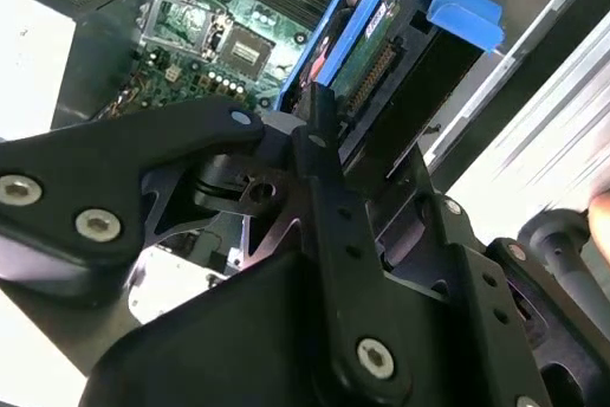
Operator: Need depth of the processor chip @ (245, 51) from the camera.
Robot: 43.2 cm.
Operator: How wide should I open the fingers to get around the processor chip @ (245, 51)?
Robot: 4.3 cm.
